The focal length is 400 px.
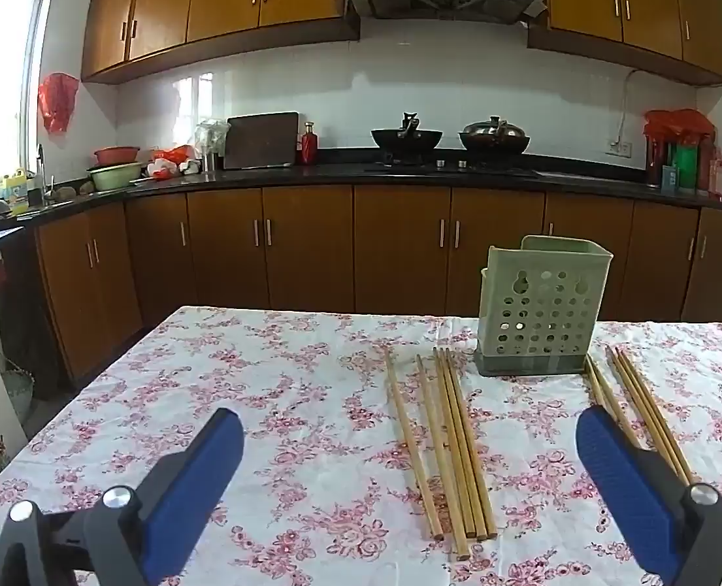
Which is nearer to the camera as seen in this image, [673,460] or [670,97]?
[673,460]

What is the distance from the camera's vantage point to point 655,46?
1211mm

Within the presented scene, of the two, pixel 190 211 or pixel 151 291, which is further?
pixel 151 291

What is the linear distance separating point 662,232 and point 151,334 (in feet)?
5.862

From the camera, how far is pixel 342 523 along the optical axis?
0.234 m

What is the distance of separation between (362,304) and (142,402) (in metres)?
1.294

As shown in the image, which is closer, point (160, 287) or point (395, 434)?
point (395, 434)

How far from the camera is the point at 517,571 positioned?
0.603 ft

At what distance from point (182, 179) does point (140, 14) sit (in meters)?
0.985

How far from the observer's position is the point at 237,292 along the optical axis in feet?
5.536

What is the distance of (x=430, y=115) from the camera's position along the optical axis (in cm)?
183.7

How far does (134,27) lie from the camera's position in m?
1.506

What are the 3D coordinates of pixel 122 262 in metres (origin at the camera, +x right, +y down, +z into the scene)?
(-1.132, -0.144, 1.652)

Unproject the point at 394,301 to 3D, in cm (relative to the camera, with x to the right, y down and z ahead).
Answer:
(13.6, 3.4, 160.6)

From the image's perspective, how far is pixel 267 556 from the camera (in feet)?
0.678

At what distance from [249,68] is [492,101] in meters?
1.293

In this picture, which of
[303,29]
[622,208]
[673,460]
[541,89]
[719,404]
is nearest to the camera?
[673,460]

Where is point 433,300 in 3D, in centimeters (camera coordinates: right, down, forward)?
(28.8, 2.8, 158.2)

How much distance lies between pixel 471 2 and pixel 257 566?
1.952 metres

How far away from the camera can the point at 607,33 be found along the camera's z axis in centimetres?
124.9

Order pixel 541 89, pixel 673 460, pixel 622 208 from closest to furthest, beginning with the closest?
pixel 673 460 < pixel 622 208 < pixel 541 89

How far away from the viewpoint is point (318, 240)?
1.560 meters

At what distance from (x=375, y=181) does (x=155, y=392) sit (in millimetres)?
1229
